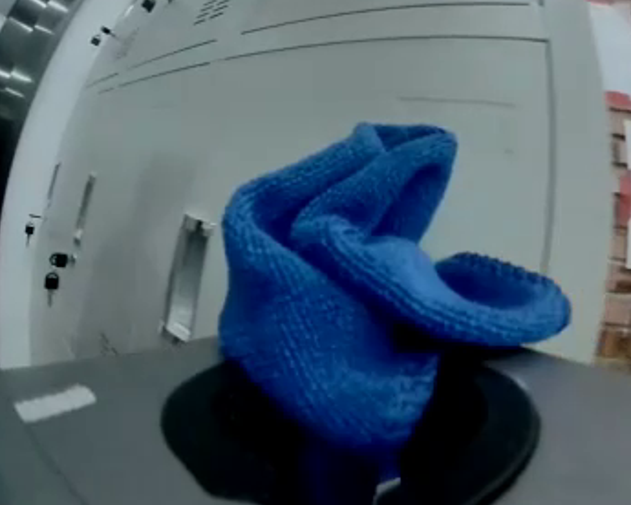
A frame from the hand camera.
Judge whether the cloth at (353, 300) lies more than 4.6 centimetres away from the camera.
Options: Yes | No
Yes
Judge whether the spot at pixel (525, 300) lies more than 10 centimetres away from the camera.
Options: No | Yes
No
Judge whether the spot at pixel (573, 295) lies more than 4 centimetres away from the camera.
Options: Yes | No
Yes
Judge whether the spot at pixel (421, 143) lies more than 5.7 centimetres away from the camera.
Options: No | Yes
Yes
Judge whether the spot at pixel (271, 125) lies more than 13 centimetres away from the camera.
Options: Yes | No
Yes
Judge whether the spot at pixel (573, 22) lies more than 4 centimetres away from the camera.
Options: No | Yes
Yes
